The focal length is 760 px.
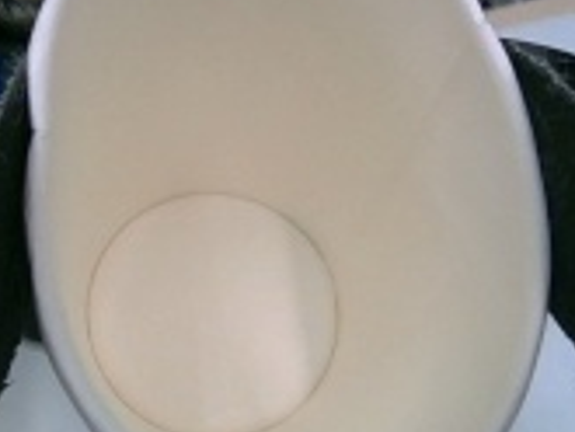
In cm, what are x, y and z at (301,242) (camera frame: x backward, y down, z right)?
(-15.0, 0.5, 0.2)

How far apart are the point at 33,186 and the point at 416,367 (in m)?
0.060

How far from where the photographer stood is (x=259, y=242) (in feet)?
0.495

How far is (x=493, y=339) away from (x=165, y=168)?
0.238 feet

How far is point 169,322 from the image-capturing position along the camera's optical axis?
13.6 cm

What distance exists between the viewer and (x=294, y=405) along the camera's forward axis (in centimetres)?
13.2

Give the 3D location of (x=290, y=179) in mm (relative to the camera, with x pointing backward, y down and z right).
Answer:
(-150, -7, 0)

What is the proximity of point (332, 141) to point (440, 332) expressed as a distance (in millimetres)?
42

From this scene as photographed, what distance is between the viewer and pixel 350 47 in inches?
4.96

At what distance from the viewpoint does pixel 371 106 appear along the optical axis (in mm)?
128

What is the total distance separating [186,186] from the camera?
155 mm

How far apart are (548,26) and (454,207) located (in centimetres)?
56.3

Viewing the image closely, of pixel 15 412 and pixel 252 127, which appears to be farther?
pixel 15 412

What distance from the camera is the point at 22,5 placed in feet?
0.680

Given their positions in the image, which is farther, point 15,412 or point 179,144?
point 15,412

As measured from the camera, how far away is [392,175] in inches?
4.98

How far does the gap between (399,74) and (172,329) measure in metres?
0.059

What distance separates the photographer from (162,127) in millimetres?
138

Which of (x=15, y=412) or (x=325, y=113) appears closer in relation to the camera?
(x=325, y=113)

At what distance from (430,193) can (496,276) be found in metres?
0.019

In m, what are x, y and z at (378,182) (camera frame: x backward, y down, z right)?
(-0.130, -0.006, 0.015)
